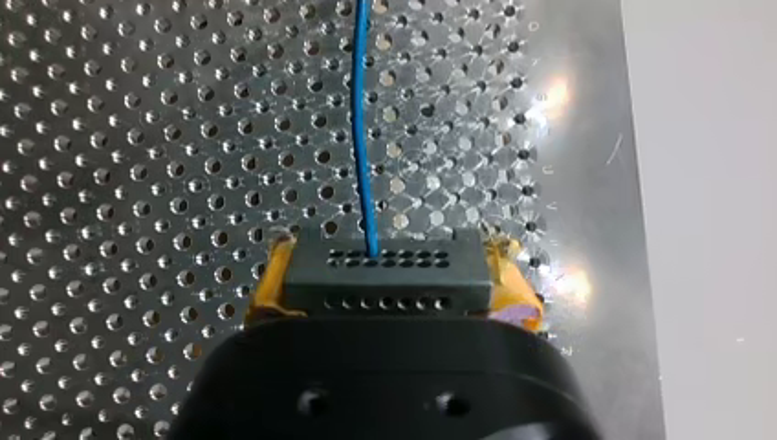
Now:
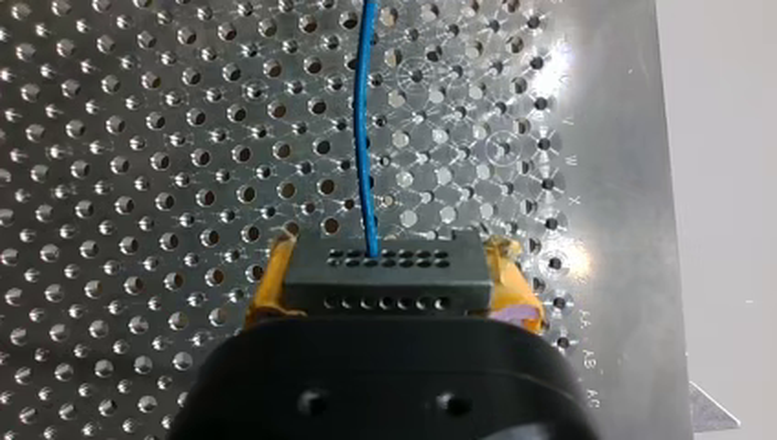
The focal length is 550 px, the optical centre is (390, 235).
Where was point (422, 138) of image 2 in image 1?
[413, 149]
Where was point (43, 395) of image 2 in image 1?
out of view
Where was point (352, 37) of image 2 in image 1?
[350, 58]
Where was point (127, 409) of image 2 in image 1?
out of view
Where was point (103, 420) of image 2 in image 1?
out of view
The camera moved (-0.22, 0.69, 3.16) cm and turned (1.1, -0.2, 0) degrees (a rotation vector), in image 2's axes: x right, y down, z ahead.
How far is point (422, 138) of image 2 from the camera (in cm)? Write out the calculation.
In image 1: (413, 149)
Lens distortion: small
Without the rotation = (413, 149) rotated by (-1.1, 0.2, 0) degrees = (415, 160)
Parallax in y = 160 - 138 = 22 px
Pixels from centre = 160 - 235 = -75 px
Depth = (focal length * move down - pixels from centre * move ahead) / parallax = (550 * 0.69 - (-75) * 3.16) / 22 = (379.5 - (-237)) / 22 = 616.5 / 22 = 28.0 cm
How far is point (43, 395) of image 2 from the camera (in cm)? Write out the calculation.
In image 1: out of view, so can't triangulate
Estimated depth ≈ 28.9 cm
